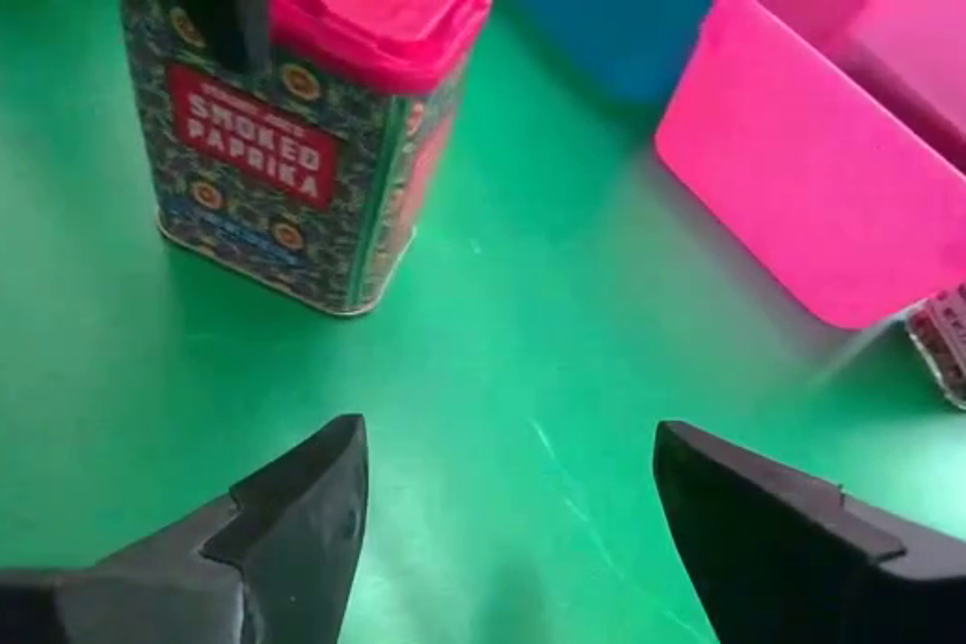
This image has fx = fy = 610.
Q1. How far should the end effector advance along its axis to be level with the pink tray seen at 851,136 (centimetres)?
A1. The pink tray seen at 851,136 is 9.7 cm ahead.

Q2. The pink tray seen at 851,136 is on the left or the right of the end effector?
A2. Right, that's it.

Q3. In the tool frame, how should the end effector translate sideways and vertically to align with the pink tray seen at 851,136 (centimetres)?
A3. Shift 10.7 cm to the right and 4.8 cm up.

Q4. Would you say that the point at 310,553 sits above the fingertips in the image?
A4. No.

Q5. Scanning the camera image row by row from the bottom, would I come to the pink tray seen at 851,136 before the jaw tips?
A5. No.

